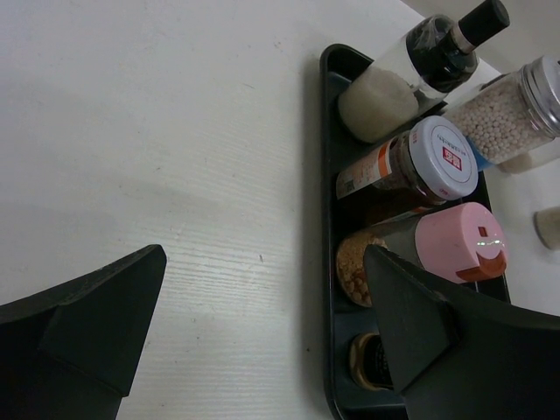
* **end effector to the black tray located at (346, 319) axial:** 0.024 m.
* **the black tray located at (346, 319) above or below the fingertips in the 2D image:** Below.
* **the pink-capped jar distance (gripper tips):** 0.118 m.
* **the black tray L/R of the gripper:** Right.
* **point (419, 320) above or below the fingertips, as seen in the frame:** Below.
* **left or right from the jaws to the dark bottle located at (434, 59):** Right.
